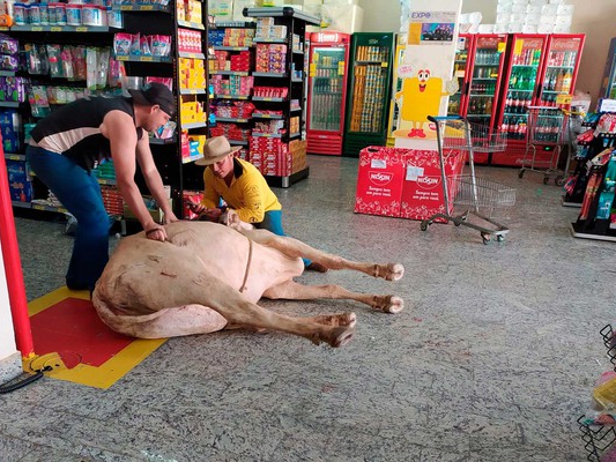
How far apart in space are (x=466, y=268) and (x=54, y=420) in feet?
10.7

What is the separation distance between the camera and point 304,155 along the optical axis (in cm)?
779

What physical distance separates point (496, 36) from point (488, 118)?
1.49 metres

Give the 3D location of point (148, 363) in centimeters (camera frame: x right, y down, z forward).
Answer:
(-85, 70, 264)

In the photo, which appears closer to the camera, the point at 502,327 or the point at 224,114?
the point at 502,327

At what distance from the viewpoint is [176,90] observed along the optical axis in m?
4.29

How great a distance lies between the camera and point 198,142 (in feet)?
15.7

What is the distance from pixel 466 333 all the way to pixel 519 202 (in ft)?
14.3

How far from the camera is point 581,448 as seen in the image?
84.9 inches

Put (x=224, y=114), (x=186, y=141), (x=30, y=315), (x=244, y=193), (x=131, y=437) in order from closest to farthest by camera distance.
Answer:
(x=131, y=437) < (x=30, y=315) < (x=244, y=193) < (x=186, y=141) < (x=224, y=114)

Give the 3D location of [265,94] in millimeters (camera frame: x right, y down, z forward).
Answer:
(-599, -1916, 6974)

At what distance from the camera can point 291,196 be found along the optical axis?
21.8 ft

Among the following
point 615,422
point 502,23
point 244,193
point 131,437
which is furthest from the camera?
point 502,23

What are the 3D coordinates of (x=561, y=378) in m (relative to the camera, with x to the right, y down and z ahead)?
(1.33, 0.77, 2.66)

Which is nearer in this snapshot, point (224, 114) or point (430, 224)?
point (430, 224)

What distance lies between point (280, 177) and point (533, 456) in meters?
5.49

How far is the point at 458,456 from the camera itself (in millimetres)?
2058

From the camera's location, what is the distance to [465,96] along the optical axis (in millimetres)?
9638

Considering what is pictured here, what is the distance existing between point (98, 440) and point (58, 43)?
4105 millimetres

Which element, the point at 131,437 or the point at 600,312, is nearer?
the point at 131,437

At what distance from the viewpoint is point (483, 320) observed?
330 cm

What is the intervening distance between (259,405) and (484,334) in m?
1.54

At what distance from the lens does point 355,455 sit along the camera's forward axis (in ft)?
6.68
